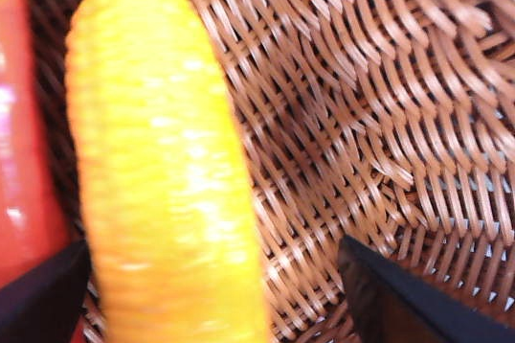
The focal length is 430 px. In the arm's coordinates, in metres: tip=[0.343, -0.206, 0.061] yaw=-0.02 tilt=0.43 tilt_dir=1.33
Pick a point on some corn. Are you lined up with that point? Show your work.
Corn: at (166, 193)
Spot straight below the gripper: (219, 249)
Offset right in the picture ~ -0.014 m
Offset up in the picture ~ 0.017 m
Picture right, in the arm's axes = (cos(yaw), sin(yaw)) = (cos(-0.02), sin(-0.02)) = (1.000, -0.020)
Picture up, in the arm's axes = (-sin(yaw), cos(yaw)) = (0.020, 1.000)
Move = offset right * picture right + offset up * picture up = -0.014 * (1.000, -0.020) + 0.017 * (0.020, 1.000) = (-0.014, 0.017) m
New position = tip + move = (0.343, -0.206) + (-0.014, 0.017) = (0.329, -0.189) m
Distance to move = sqrt((-0.014)**2 + 0.017**2) = 0.022 m
Lined up (within 0.02 m)? 0.022 >= 0.02, so no
